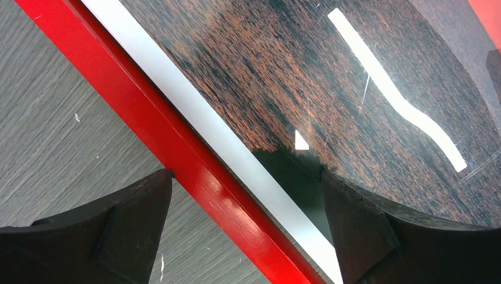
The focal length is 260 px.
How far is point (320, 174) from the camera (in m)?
0.155
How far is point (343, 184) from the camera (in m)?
0.116
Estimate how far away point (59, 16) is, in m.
0.129
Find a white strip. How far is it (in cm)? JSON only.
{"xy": [111, 14], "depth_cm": 14.0}
